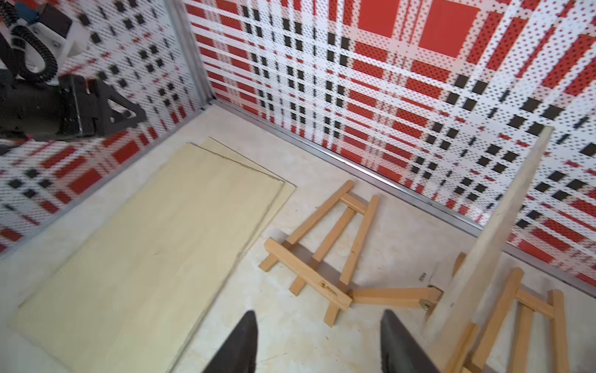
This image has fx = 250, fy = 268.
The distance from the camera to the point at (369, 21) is 43.3 centimeters.
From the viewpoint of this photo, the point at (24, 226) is 60.9 centimeters away.
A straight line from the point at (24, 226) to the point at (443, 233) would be 95.8 centimeters long.
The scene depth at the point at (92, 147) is 65.7 centimeters.
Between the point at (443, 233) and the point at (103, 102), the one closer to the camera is the point at (103, 102).
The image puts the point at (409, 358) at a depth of 7.1 centimeters.
